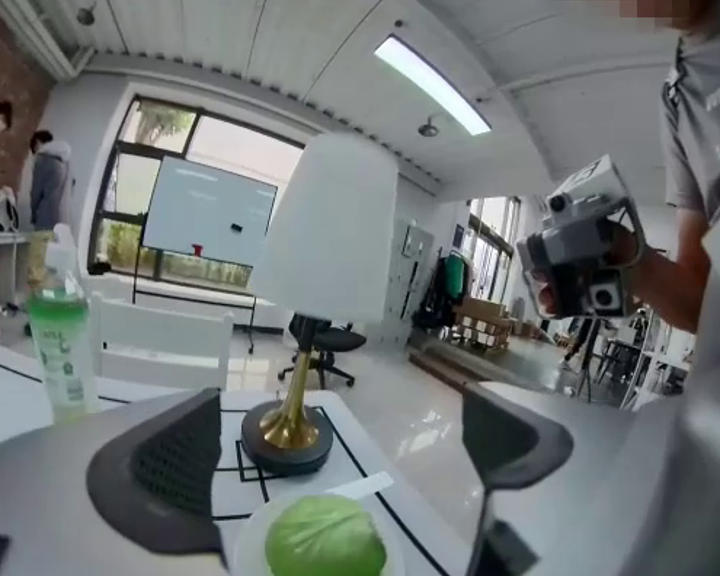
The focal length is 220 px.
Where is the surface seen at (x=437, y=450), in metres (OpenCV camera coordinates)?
(0.612, 1.240, 1.440)

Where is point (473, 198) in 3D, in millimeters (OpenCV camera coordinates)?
(1835, -1417, 3216)

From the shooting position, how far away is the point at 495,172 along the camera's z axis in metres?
2.744

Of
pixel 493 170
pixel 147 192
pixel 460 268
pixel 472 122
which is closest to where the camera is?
pixel 472 122

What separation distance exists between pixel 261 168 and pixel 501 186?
11.041 ft

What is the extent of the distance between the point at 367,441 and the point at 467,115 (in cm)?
224.1

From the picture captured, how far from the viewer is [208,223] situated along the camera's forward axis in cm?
176.7

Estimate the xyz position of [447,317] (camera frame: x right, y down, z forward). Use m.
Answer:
(1.539, 0.525, 3.765)

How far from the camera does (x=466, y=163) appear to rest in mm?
2783

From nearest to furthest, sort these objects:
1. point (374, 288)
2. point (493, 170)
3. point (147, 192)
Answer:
point (374, 288) < point (147, 192) < point (493, 170)

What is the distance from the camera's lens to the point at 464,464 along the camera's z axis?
4.314 ft

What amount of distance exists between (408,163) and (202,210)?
9.636 feet

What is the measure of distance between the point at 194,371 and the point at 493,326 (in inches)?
146.33

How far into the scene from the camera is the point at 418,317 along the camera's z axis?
132.06 inches

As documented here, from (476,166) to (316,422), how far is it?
3.573 meters

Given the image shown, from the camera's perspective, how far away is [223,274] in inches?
92.95

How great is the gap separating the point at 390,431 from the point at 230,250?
2182 millimetres

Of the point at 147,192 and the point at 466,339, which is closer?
the point at 147,192

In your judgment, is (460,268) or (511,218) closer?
(460,268)

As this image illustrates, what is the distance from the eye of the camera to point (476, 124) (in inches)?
61.07

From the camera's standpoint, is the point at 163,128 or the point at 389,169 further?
the point at 163,128

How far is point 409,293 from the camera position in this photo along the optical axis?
3.202 metres

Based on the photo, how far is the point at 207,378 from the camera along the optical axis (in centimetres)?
46.8
